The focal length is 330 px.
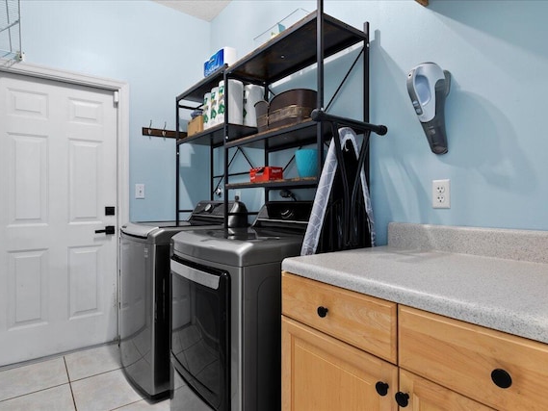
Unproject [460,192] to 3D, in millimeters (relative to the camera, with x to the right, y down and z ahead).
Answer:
(728, -53, 1312)

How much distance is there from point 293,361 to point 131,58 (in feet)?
8.53

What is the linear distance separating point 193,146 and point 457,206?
226 cm

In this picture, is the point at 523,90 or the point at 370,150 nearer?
the point at 523,90

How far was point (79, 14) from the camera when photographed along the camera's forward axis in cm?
239

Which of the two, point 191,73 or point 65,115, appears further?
point 191,73

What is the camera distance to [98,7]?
2.47 m

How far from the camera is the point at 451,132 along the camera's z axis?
133 centimetres

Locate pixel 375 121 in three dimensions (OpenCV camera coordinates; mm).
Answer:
(490, -407, 1621)

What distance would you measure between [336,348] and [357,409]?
0.16 meters

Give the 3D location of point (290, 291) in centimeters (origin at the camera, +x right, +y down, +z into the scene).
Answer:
(5, 29, 111)

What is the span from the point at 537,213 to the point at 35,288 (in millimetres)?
2857

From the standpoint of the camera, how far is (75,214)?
2430mm

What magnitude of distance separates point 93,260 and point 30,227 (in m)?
0.48

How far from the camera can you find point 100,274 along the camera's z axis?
2.53 metres

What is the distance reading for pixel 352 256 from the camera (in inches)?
47.3

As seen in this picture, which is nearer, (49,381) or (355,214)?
(355,214)

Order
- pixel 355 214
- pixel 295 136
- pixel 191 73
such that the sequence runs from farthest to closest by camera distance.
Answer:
pixel 191 73 → pixel 295 136 → pixel 355 214

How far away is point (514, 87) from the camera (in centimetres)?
117

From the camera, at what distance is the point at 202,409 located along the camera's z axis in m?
1.40

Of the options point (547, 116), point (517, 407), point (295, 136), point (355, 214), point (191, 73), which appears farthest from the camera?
point (191, 73)

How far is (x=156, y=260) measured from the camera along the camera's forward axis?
5.92ft

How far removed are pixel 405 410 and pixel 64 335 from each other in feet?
8.15
